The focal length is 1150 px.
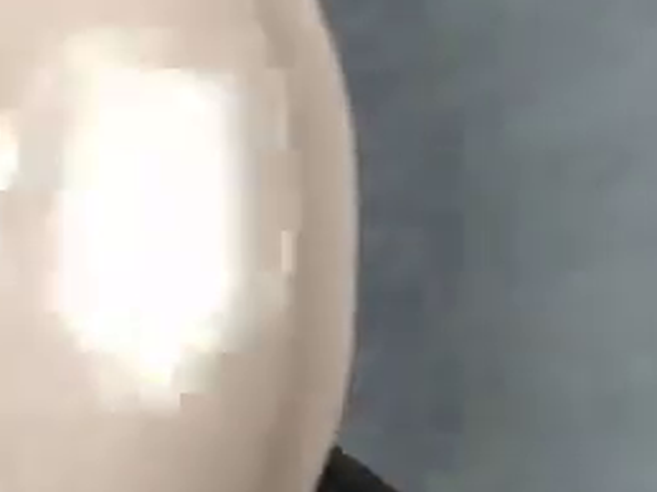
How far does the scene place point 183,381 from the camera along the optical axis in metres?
0.100

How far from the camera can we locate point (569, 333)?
0.911ft

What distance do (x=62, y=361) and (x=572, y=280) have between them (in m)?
0.194

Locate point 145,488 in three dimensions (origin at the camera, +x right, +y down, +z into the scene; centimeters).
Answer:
(-1.6, 2.1, 10.0)

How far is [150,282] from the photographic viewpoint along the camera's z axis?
3.90 inches

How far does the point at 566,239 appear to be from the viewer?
276 mm

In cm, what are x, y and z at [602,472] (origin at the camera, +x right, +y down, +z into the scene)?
(6.4, 5.4, 28.4)

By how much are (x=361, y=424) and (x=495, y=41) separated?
9.3 cm

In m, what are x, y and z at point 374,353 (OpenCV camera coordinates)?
(0.010, 0.024, 0.265)

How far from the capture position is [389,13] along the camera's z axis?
10.22 inches

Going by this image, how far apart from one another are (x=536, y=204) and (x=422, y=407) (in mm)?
54

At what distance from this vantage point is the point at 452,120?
0.267 meters

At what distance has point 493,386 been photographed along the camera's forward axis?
0.901 ft

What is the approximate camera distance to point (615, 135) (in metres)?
0.276

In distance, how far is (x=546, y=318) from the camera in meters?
0.276
